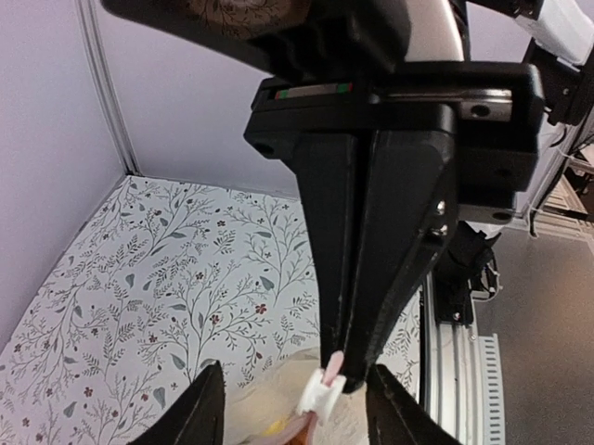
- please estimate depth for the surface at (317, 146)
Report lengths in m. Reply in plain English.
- Depth: 0.089m.
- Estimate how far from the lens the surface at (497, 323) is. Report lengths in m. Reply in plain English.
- Roughly 0.450m from the viewpoint.
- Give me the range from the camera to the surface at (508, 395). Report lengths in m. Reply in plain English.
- Estimated at 0.359m.
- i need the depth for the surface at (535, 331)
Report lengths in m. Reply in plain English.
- Approximately 0.429m.
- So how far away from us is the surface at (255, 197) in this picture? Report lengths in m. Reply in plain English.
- About 0.670m from the camera.
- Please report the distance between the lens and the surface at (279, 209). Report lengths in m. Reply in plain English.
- About 0.644m.
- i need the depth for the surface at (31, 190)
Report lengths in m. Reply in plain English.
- Approximately 0.465m.
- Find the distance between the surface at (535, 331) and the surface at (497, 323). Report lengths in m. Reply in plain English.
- Looks like 0.089m.
